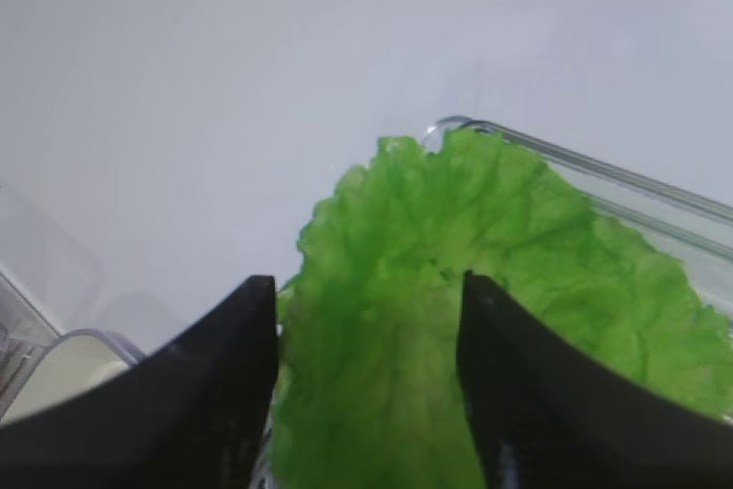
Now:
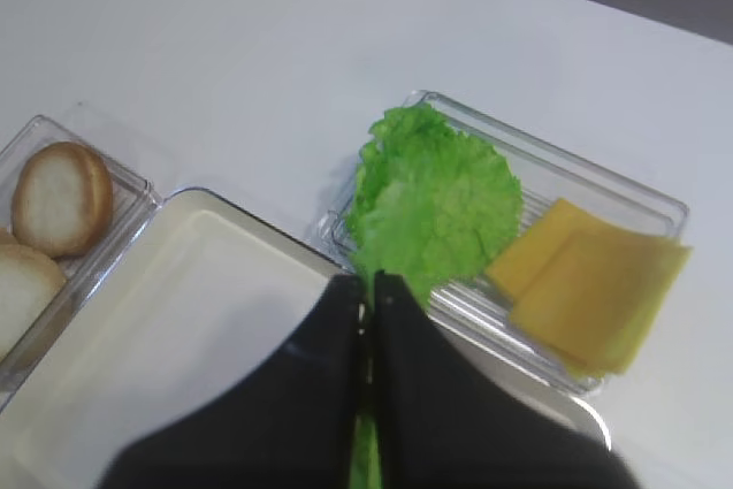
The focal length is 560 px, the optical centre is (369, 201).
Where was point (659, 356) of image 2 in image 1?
out of view
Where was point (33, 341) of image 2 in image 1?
out of view
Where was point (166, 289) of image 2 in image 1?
out of view
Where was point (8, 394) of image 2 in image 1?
out of view
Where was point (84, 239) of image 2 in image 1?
out of view
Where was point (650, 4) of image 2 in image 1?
out of view
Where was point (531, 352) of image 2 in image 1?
out of view
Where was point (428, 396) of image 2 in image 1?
on the gripper
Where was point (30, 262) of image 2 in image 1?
out of view
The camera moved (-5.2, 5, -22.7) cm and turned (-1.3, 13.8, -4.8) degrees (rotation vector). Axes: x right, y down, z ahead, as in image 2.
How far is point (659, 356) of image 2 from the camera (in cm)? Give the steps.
Same point in image 1: out of view, so can't triangulate
Estimated depth ≈ 37.9 cm
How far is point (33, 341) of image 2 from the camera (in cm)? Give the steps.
Same point in image 1: out of view, so can't triangulate
Estimated depth ≈ 41.4 cm
